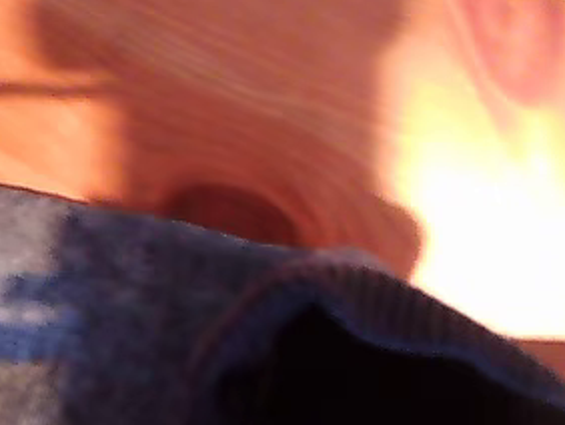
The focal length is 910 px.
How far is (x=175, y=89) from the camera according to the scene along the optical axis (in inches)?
9.20

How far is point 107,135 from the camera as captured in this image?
235mm

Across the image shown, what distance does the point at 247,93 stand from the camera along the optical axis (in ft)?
0.761

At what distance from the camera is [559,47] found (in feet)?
0.739

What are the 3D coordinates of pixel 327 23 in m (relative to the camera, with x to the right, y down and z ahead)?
(0.010, -0.046, 0.230)

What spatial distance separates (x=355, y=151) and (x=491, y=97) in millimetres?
33

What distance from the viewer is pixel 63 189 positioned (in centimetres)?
23.7

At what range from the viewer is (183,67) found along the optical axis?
0.233 m

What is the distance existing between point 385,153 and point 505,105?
0.029m

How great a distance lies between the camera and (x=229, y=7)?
232mm

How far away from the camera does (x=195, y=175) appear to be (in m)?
0.233

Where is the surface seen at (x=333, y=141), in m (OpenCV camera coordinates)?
(0.012, -0.017, 0.230)

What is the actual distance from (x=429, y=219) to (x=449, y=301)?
2.1cm

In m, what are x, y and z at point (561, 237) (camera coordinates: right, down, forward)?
(0.065, 0.006, 0.226)

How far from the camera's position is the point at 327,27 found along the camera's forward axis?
0.755 ft

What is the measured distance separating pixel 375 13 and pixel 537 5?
0.036 m

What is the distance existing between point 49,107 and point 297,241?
74 millimetres
